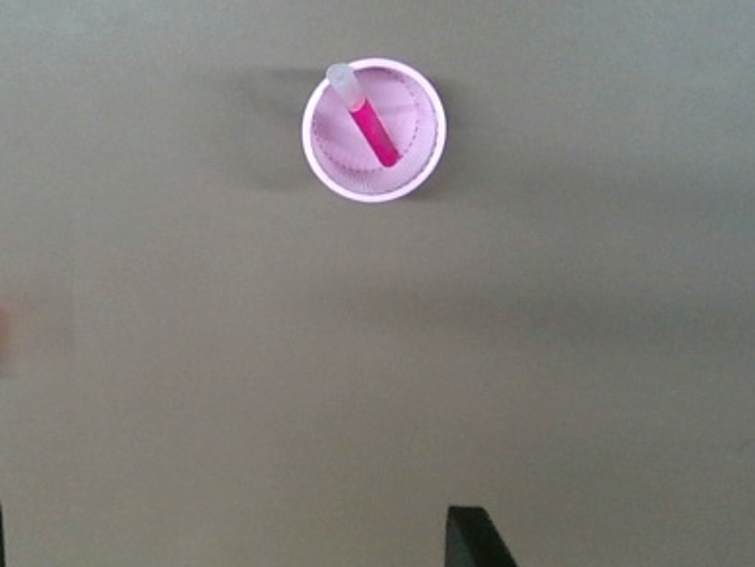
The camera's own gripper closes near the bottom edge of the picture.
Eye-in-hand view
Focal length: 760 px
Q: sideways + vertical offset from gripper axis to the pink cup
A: Right 3.1 inches; up 4.8 inches
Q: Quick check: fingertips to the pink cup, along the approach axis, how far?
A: 14.1 inches
